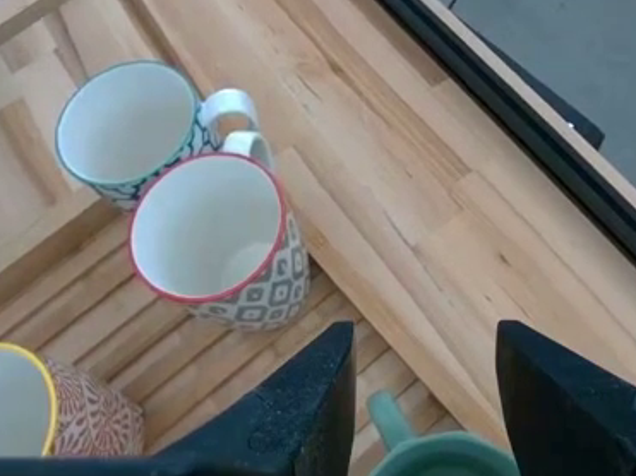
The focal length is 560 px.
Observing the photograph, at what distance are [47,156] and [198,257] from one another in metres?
0.253

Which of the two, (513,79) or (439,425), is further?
(513,79)

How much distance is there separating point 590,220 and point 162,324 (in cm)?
30.5

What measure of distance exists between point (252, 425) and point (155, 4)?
1.764ft

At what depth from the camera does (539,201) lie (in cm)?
37.5

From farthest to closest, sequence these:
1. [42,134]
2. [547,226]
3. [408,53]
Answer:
[42,134] > [408,53] > [547,226]

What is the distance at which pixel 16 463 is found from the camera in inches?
1.46

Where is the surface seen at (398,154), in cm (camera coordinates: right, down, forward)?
(6.2, -6.2, 41.4)

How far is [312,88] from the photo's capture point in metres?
0.455

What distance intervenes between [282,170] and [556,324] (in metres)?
0.228

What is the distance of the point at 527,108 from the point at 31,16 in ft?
1.022

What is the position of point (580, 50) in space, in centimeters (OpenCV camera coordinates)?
(68.2, -48.8, 137.4)

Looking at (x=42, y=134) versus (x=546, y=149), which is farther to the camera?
(x=42, y=134)

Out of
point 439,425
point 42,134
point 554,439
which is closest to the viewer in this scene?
point 554,439

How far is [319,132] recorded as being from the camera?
1.433 feet

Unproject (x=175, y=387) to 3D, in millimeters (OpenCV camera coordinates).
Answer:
(-93, 100, 377)

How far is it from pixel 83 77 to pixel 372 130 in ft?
0.871

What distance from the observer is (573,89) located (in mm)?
1333

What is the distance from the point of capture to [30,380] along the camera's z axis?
283 millimetres

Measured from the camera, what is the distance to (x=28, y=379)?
0.283m

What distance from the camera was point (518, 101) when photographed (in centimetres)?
39.4

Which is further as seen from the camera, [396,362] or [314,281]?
[314,281]

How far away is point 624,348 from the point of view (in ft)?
1.066
